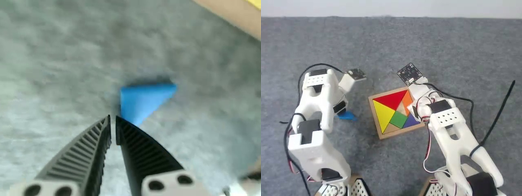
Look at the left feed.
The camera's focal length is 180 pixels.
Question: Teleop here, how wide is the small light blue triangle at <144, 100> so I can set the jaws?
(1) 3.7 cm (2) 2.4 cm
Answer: (2)

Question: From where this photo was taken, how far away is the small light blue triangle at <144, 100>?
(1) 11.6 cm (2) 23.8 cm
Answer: (1)

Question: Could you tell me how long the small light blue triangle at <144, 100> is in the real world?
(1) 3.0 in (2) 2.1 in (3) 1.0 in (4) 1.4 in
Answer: (4)

